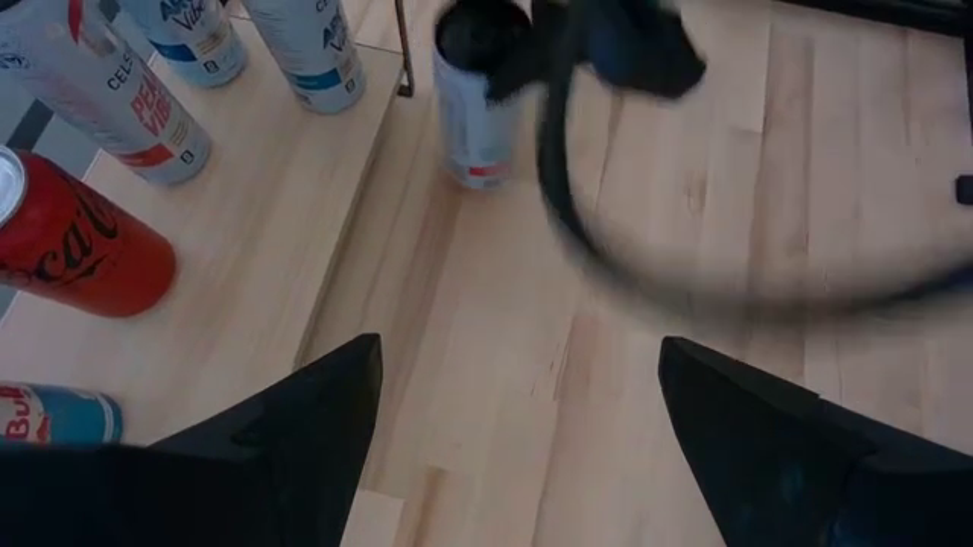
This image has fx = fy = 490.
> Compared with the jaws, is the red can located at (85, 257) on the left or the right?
Left
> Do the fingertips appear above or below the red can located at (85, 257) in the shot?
Below
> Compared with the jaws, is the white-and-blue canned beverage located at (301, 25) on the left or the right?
Left
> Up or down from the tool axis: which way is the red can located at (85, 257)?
Down
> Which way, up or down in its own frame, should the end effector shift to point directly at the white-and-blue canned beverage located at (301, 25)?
Up
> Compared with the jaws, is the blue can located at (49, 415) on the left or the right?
Left
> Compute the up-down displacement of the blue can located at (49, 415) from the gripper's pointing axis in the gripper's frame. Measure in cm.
Down 10.0 centimeters
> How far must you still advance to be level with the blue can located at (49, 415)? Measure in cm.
Approximately 11.8 centimeters
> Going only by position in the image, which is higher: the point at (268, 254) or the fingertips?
The point at (268, 254)
